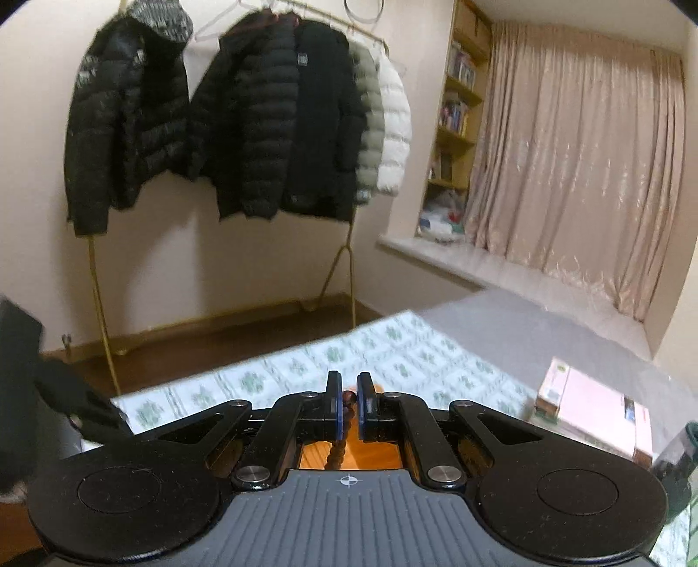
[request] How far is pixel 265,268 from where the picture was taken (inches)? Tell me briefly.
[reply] The distance from the camera to pixel 265,268 is 57.8 inches.
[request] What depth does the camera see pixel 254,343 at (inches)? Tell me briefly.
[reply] Pixel 254,343 is at a depth of 55.6 inches.
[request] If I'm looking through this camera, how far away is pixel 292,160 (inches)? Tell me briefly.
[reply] The camera's distance to pixel 292,160 comes out to 30.7 inches.
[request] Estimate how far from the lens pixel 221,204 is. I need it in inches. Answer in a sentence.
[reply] In this image, the depth of pixel 221,204 is roughly 35.6 inches.
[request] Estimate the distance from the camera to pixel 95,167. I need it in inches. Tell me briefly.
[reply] Pixel 95,167 appears at a camera distance of 20.0 inches.
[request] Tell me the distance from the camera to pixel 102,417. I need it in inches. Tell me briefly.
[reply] Pixel 102,417 is at a depth of 6.4 inches.
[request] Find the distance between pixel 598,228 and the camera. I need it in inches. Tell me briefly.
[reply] From the lens, pixel 598,228 is about 55.5 inches away.
